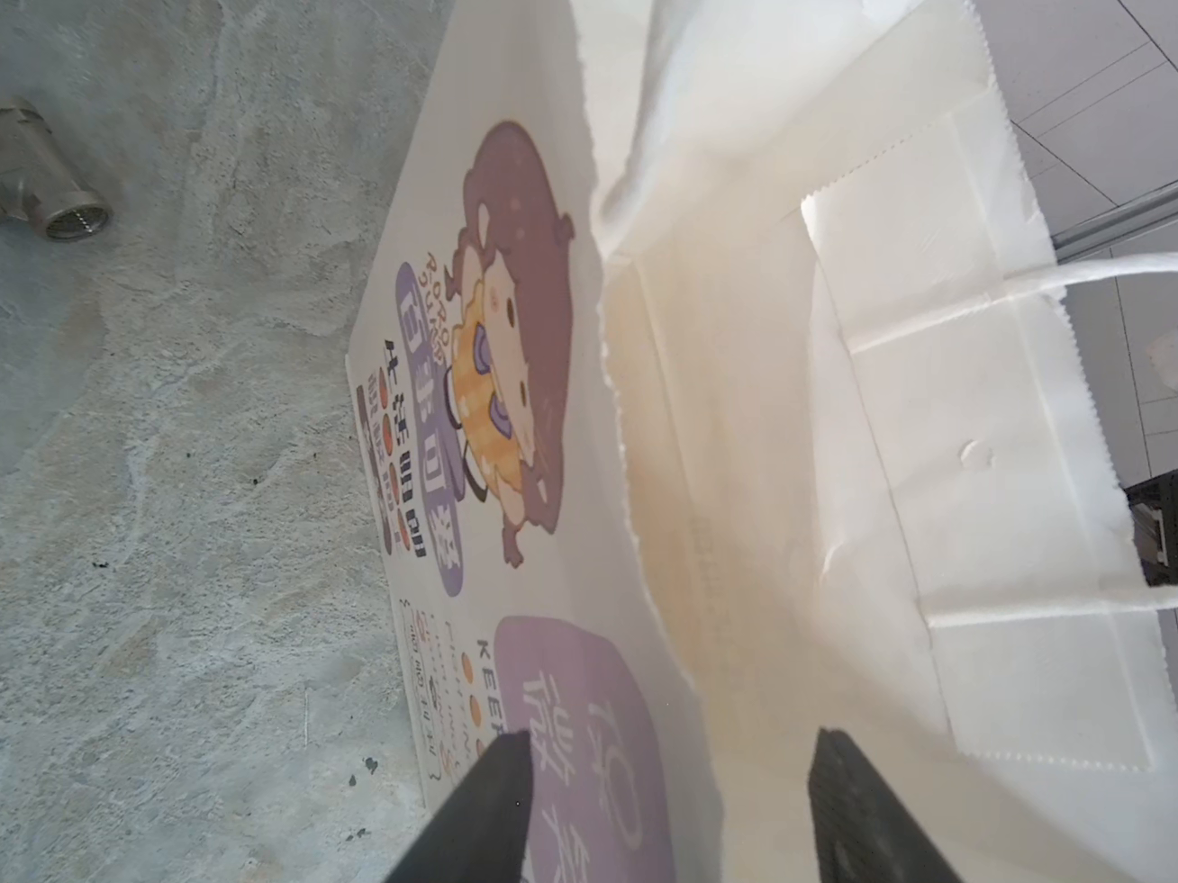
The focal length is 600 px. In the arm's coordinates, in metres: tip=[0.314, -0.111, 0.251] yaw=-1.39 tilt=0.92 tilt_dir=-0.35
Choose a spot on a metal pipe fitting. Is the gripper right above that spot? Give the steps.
Metal pipe fitting: at (14, 176)
Going straight down, the gripper lands at: (475, 692)
Offset right in the image ≈ -0.157 m
Offset up in the image ≈ 0.172 m
Image right, in the arm's axes = (cos(yaw), sin(yaw)) = (cos(-1.39), sin(-1.39)) = (0.180, -0.984)
Image up, in the arm's axes = (-sin(yaw), cos(yaw)) = (0.984, 0.180)
Move = offset right × image right + offset up × image up = -0.157 × (0.180, -0.984) + 0.172 × (0.984, 0.180) = (0.141, 0.185) m
Goal = tip + move = (0.314, -0.111) + (0.141, 0.185) = (0.455, 0.074) m
Length of the move = √(0.141² + 0.185²) = 0.233 m
Lined up (within 0.02 m)? 0.233 ≥ 0.02, so no
